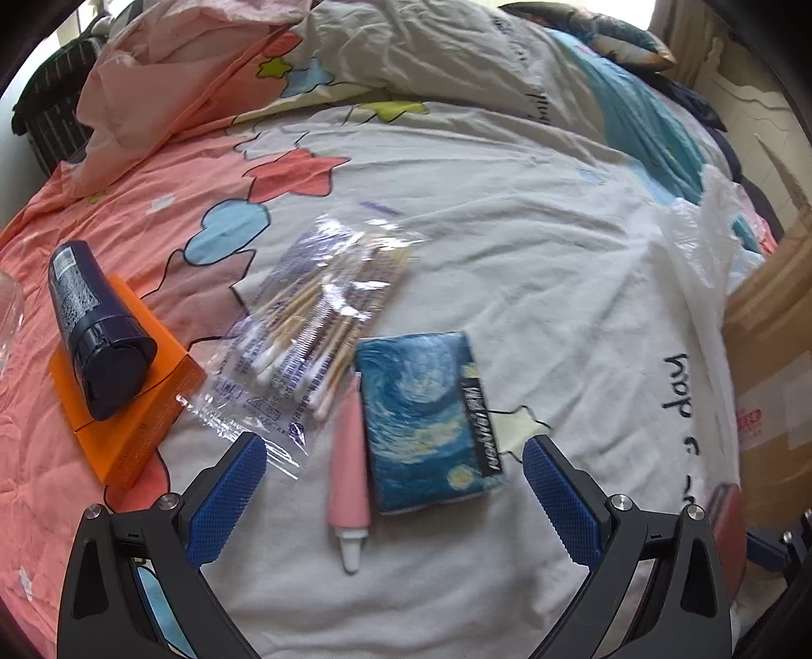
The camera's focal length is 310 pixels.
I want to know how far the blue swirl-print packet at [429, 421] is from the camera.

10.4 centimetres

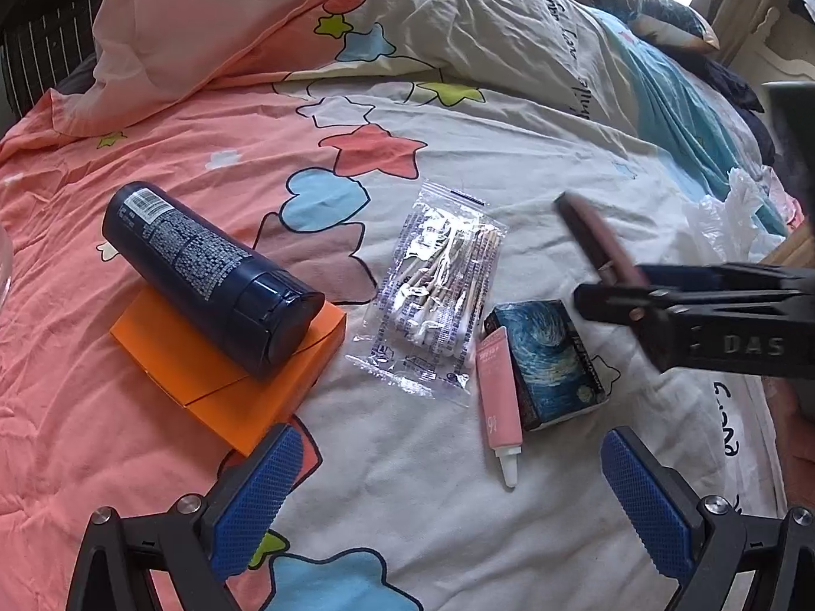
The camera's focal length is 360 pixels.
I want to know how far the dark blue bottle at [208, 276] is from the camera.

11.3 centimetres

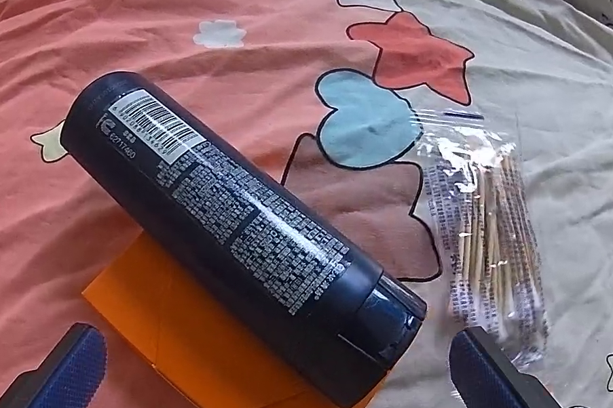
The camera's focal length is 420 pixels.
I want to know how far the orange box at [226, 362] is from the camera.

12.7 centimetres

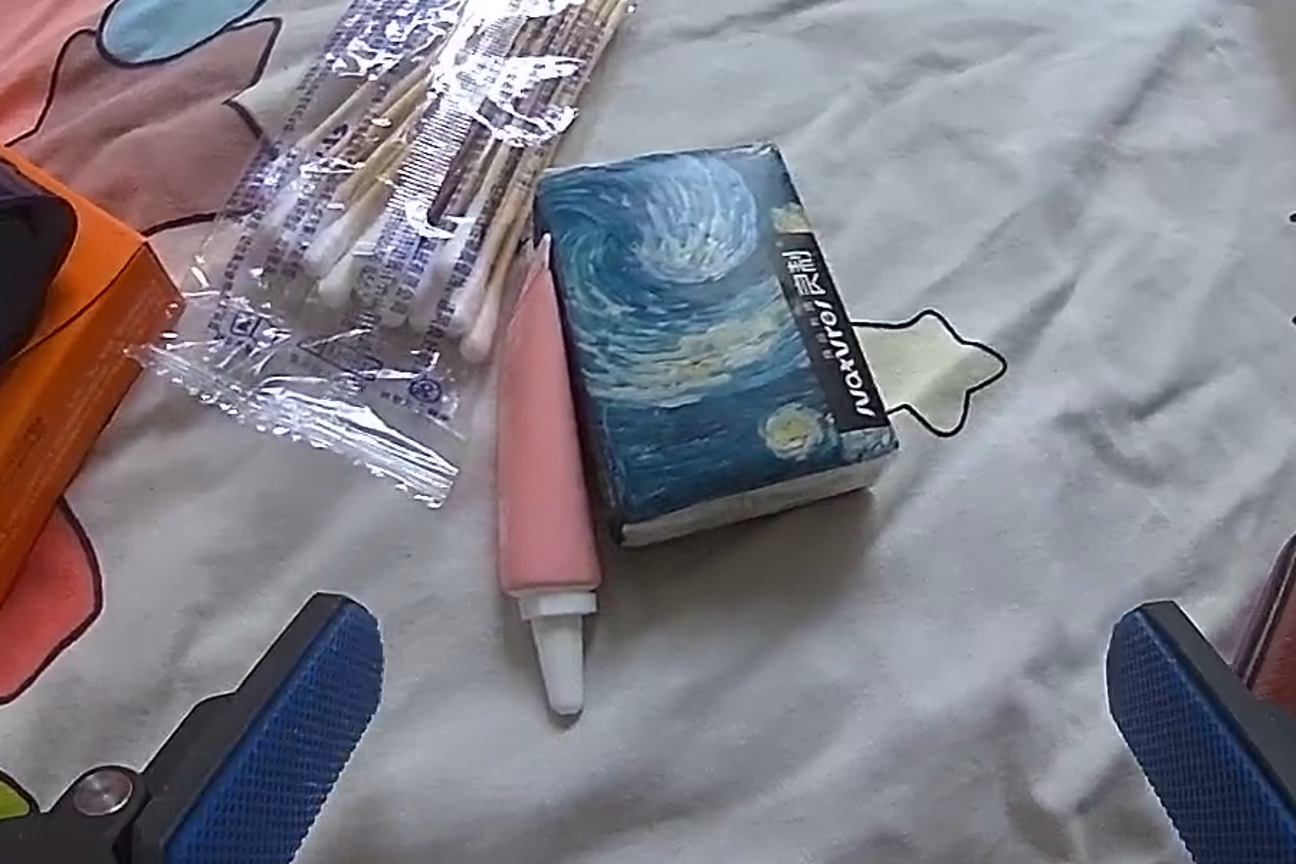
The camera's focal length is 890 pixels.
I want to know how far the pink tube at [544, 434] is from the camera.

13.5 centimetres

